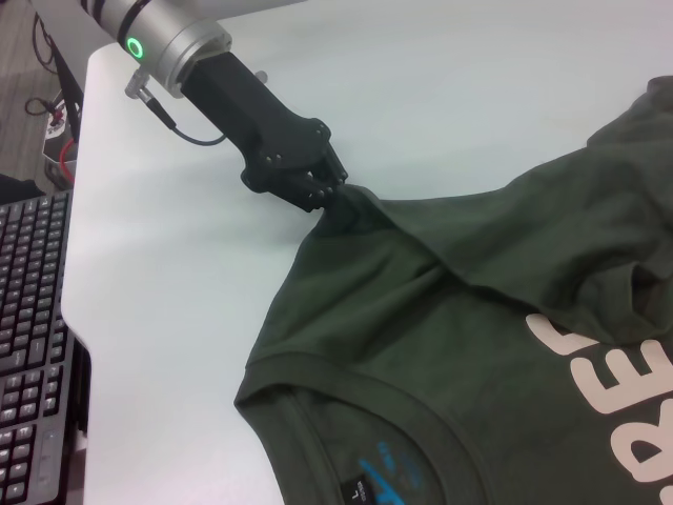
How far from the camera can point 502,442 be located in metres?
0.330

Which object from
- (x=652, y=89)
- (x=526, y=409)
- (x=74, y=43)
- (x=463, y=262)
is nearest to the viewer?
(x=526, y=409)

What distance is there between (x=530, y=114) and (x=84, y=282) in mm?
372

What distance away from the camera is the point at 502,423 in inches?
13.29

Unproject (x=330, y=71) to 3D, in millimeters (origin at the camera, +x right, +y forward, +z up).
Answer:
(-12, 621, 178)

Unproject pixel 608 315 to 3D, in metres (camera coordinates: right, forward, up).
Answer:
(0.151, 0.367, -0.035)

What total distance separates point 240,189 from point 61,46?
130.2cm

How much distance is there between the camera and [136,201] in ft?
1.693

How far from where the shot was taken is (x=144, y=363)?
40.1 cm

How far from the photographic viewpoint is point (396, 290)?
0.396m

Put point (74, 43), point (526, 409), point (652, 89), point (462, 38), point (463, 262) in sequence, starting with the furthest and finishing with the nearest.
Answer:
point (74, 43)
point (462, 38)
point (652, 89)
point (463, 262)
point (526, 409)

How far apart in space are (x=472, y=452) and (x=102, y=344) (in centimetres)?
24.3

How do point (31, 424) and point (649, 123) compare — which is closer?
point (649, 123)

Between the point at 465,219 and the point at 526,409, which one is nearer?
the point at 526,409

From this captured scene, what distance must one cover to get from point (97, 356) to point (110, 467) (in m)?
0.082

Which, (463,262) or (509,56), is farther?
(509,56)

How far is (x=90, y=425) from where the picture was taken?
0.375 meters

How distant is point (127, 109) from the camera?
61.7 cm

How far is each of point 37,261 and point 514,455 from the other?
610 millimetres

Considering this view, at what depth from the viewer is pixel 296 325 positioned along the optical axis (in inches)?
15.41

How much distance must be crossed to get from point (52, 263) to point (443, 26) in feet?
1.651

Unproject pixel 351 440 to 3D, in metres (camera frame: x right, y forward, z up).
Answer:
(0.005, 0.341, -0.099)

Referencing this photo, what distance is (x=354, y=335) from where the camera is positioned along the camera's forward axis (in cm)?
37.9
